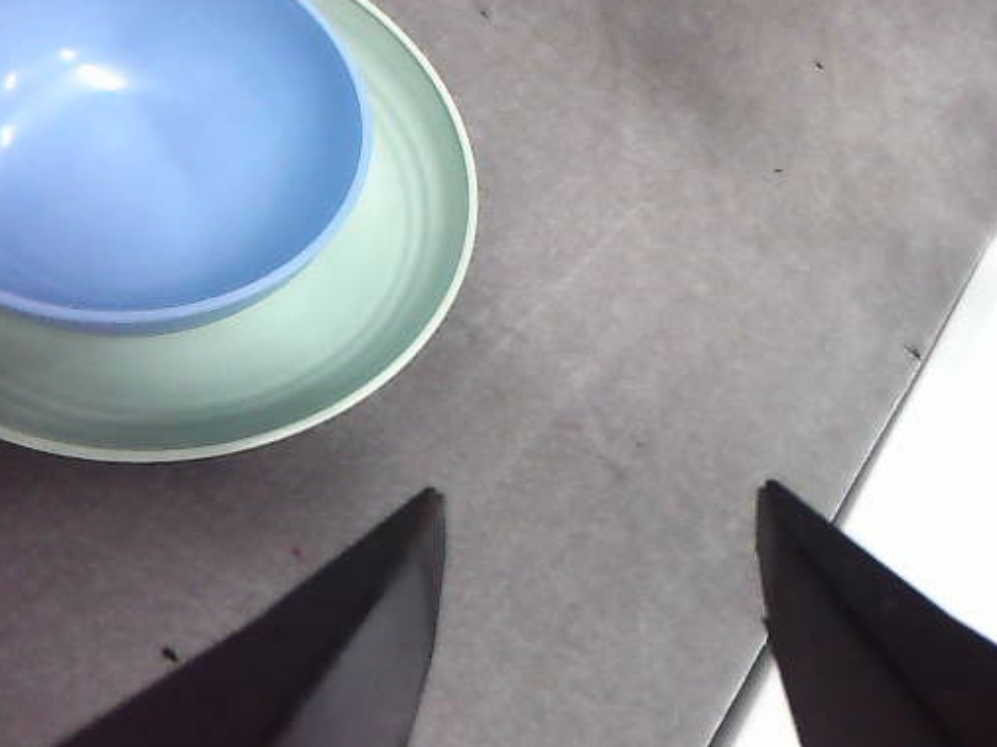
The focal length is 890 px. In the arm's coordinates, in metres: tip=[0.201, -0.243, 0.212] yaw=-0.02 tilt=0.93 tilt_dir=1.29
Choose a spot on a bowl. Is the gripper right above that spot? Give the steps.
Bowl: at (134, 119)
Going straight down, the gripper lands at: (410, 684)
Gap right in the image ~ -0.110 m
Gap up in the image ~ 0.157 m
Image right, in the arm's axes = (cos(yaw), sin(yaw)) = (cos(-0.02), sin(-0.02)) = (1.000, -0.020)
Image up, in the arm's axes = (-sin(yaw), cos(yaw)) = (0.020, 1.000)
Move = gap right * image right + gap up * image up = -0.110 * (1.000, -0.020) + 0.157 * (0.020, 1.000) = (-0.107, 0.159) m
New position = tip + move = (0.201, -0.243) + (-0.107, 0.159) = (0.094, -0.084) m
Distance to move = sqrt((-0.107)**2 + 0.159**2) = 0.192 m
Lined up (within 0.02 m)? 0.192 >= 0.02, so no
